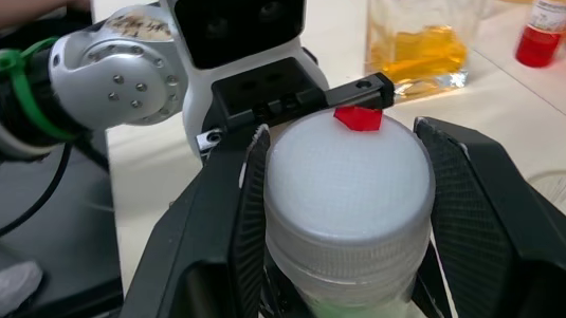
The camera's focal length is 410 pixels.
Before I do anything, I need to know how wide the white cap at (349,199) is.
1.3 inches

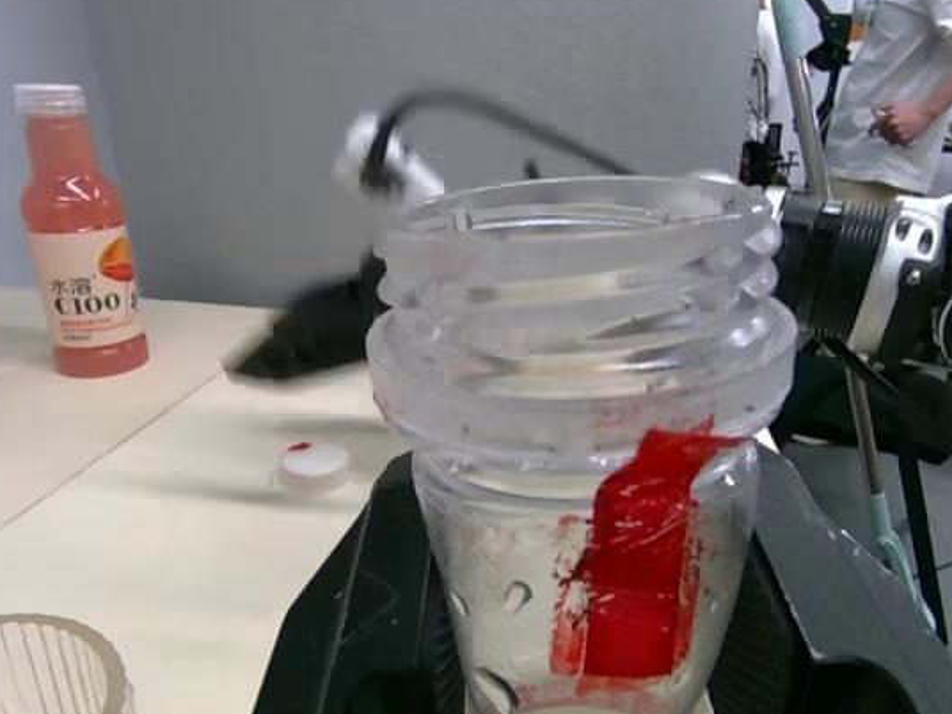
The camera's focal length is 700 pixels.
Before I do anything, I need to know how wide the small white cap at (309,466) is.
1.4 inches

